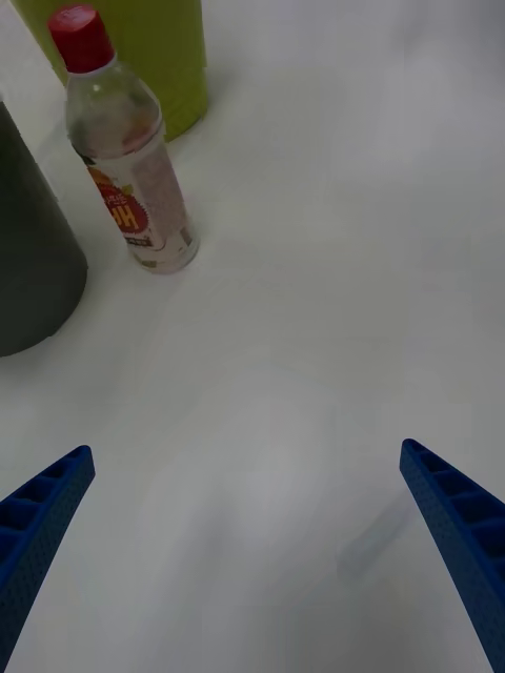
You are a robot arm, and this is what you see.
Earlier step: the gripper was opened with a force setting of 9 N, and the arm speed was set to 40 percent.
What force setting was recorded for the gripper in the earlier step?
9 N
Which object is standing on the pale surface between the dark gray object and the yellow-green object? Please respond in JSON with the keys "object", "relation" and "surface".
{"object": "clear bottle with a red cap", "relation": "on", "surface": "pale surface"}
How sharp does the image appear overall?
The image appears somewhat soft and lacking in fine detail.
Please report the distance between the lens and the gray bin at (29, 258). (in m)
0.320
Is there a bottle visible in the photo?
Yes, a bottle is visible in the photo.
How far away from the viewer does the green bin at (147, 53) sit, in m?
0.391
